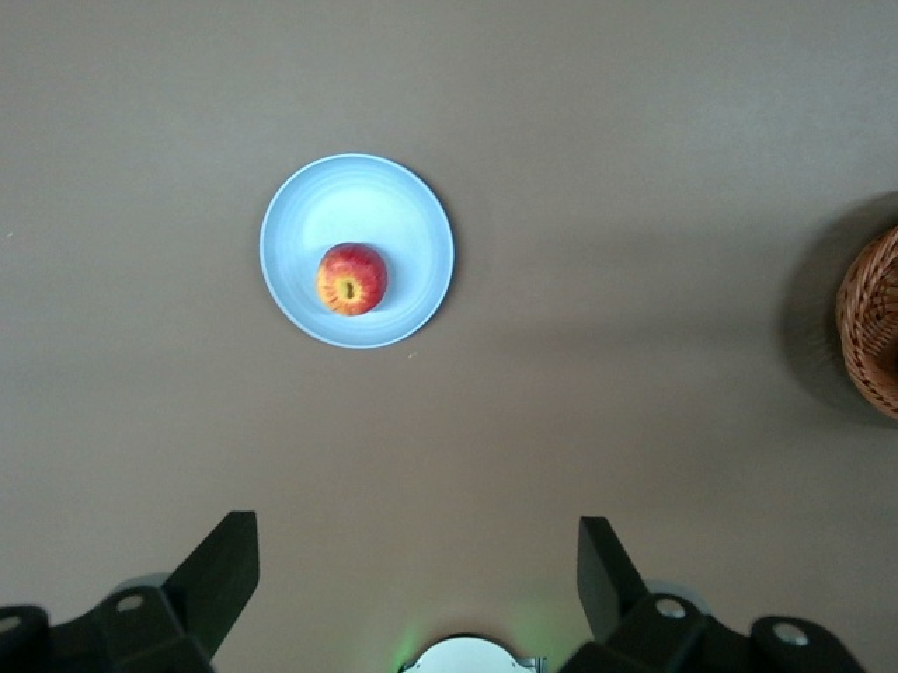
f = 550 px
- Which of the apple or the blue plate seen at (366, 199) would leave less free room in a box after being packed?
= the blue plate
- In a smallest-to-largest lineup, would putting the blue plate seen at (366, 199) after the apple be a mistake?
= no
